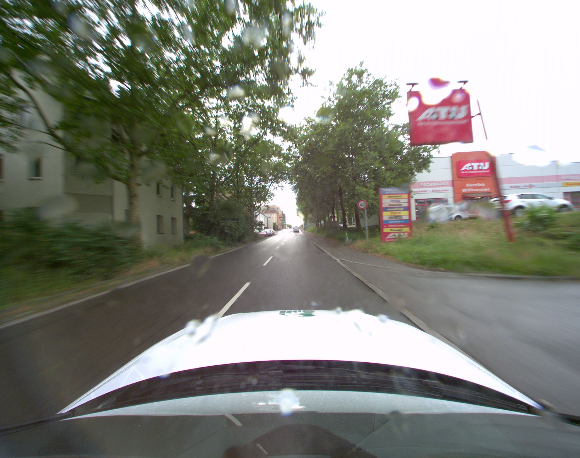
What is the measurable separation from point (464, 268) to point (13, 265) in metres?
11.8

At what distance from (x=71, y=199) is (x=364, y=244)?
16.8m

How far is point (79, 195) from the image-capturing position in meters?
12.1

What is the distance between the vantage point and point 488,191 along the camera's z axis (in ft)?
84.5

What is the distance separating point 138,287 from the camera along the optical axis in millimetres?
5890

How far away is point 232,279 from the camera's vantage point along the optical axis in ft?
21.7

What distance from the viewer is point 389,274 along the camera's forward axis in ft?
22.2

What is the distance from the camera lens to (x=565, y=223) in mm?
9689

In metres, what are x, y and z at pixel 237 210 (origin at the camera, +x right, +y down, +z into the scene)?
(-4.53, -1.38, 17.34)

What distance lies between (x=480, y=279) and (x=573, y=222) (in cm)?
712

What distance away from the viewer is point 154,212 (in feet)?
59.0

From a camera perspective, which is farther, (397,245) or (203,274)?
(397,245)

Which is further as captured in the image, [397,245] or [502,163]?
[502,163]

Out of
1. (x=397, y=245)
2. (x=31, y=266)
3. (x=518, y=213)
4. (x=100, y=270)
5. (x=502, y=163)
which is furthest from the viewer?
(x=502, y=163)

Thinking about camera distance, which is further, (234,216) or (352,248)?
(234,216)

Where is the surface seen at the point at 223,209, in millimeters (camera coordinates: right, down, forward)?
(-5780, -1460, 17742)

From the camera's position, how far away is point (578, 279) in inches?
216

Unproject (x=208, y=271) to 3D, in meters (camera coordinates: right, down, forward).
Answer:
(-3.21, 1.61, 8.14)

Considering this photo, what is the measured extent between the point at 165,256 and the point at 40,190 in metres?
10.2

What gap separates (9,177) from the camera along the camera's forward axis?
40.7 ft

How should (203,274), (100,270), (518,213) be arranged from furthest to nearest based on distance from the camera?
(518,213) → (203,274) → (100,270)

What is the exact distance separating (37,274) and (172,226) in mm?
17404

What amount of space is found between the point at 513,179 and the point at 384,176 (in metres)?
20.4
